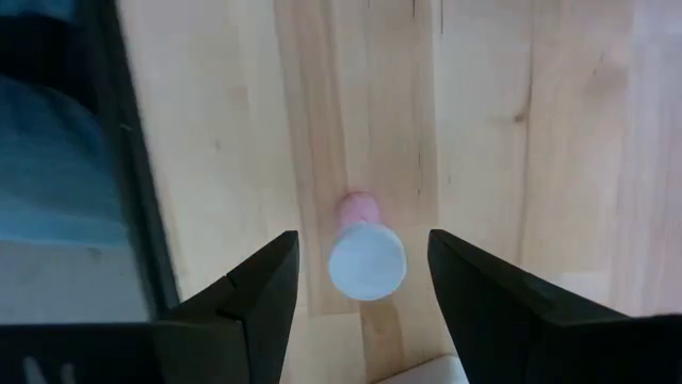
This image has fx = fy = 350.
Query: Listing them left to right as the camera sees them, which should I name first, the dark rail near [129, 160] or the small bottle near [364, 256]?
[a] the small bottle [b] the dark rail
Result: b
Query: Of the statements the small bottle near [364, 256] is nearer or the dark rail near [129, 160] is nearer, regarding closeness to the lens, which one holds?
[a] the small bottle is nearer [b] the dark rail is nearer
Result: a
Query: Suppose a coordinate system puts the small bottle near [364, 256] at a lower x than the dark rail near [129, 160]. Toward which image side, right or left, does x increase?
[a] left [b] right
Result: a
